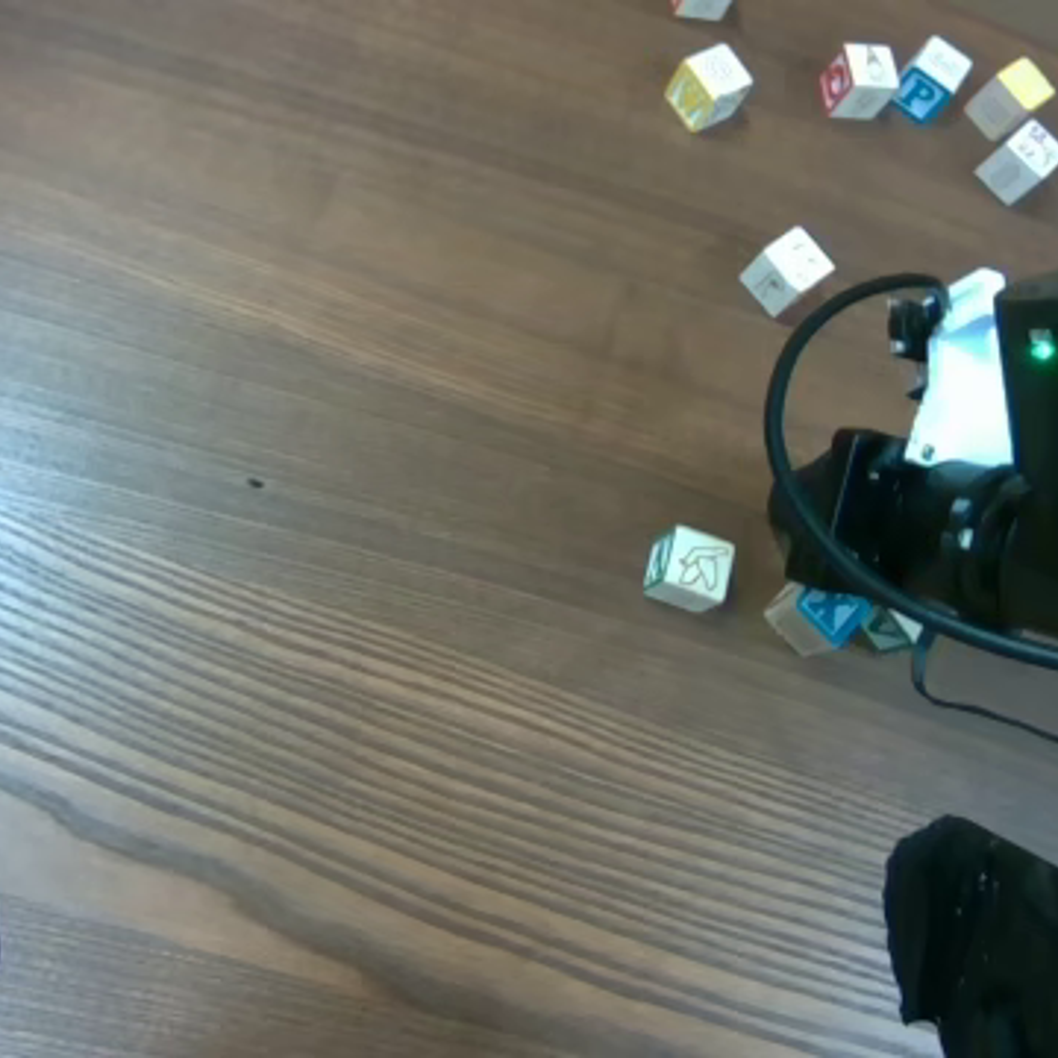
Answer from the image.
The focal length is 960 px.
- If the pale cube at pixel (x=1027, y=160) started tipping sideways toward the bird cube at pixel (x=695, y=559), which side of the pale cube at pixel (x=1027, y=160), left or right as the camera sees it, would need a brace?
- left
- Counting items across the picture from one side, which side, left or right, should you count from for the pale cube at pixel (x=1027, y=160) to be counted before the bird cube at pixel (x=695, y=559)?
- right
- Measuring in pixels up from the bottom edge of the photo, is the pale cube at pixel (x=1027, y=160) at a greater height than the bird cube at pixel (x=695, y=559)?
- yes
